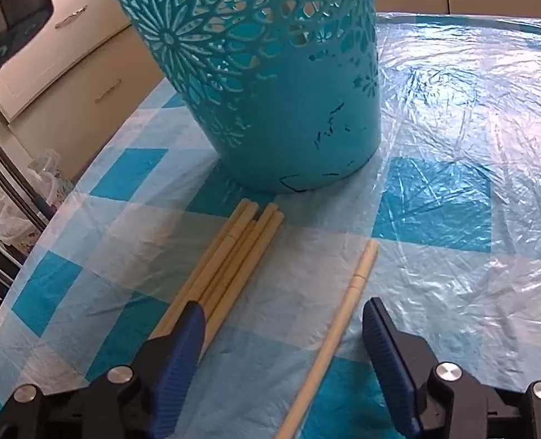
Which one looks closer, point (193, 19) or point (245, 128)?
point (193, 19)

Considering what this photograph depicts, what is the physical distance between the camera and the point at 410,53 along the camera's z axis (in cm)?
24.1

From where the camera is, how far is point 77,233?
22.1cm

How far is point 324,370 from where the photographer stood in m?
0.11

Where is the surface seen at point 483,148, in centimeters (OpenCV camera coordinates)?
(11.7, -4.0, 15.8)

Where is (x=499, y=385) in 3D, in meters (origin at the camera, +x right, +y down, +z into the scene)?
(0.078, 0.057, 0.087)

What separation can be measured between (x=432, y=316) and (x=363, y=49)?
11.5 centimetres

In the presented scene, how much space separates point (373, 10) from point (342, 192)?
0.09 m

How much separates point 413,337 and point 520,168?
0.12m

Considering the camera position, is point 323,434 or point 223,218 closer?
point 323,434

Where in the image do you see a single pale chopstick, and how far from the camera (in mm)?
[329, 347], 120 mm

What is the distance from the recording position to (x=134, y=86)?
3.978ft

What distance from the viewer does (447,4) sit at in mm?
700

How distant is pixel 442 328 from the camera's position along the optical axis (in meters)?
0.11

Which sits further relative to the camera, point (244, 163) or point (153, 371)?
point (244, 163)

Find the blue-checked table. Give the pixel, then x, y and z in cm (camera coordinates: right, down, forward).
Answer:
(534, 197), at (12.6, -1.1, 12.7)

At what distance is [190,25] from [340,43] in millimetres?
59

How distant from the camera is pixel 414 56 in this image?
0.24 metres

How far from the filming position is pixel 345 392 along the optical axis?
0.349ft
